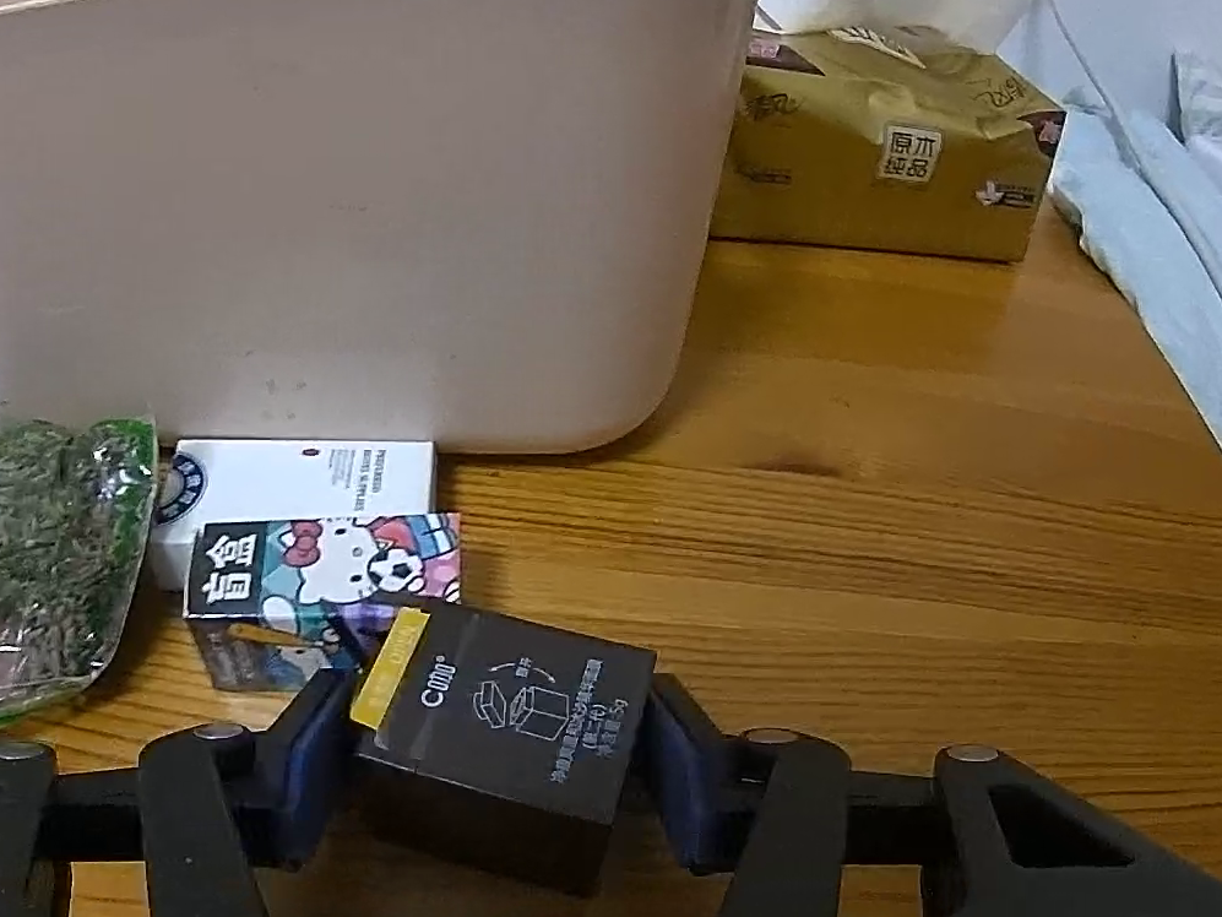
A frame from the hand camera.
The Hello Kitty box at (324, 593) would end up on which side, left or right, if the picture were turned through 180°? Format: JSON
Answer: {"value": "right"}
If the robot kept only the left half of the image, would the part of the Hello Kitty box at (324, 593) still be visible? Format: JSON
Answer: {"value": "yes"}
Sweeping your eyes across from the right edge, would the white box at (299, 495) be seen after or before the midpoint? Format: JSON
Answer: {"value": "after"}
Someone sharing the camera's viewpoint is told to glance toward the yellow tissue box at (888, 152). With 12 o'clock straight ahead, should they glance nearer 3 o'clock or 9 o'clock? Format: JSON
Answer: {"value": "3 o'clock"}
